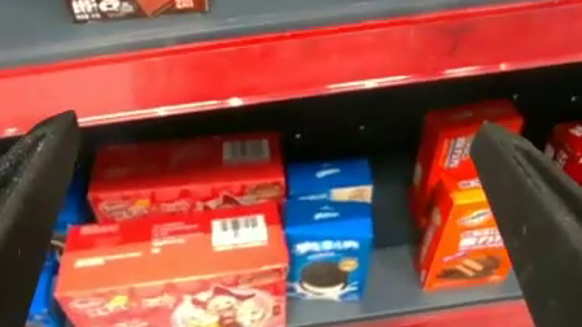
By my estimate, the spot at (10,124) is 0.305 m from the camera.
The spot at (200,264) appears at a camera distance of 0.511 m.
The distance from the camera to the spot at (570,106) comes out to 0.837 m.
The depth at the spot at (508,30) is 0.332 m.
The spot at (76,265) appears at a camera distance of 0.507 m.
Measured from the camera, the spot at (318,140) is 0.782 m away.
